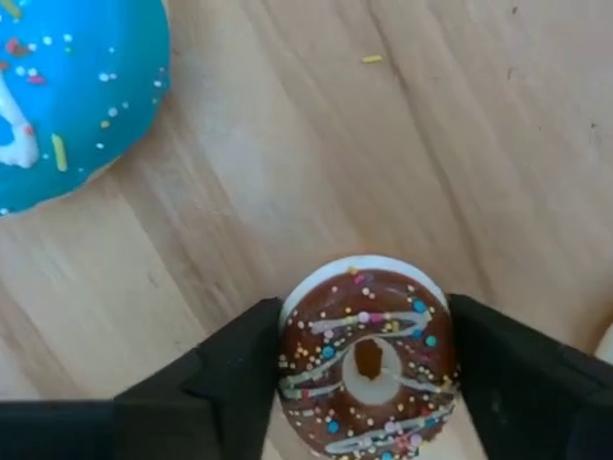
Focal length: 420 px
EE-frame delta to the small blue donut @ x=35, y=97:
Left by 5.8 cm, up by 5.3 cm and back by 2.4 cm.
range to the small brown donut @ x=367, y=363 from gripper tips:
2.1 cm.
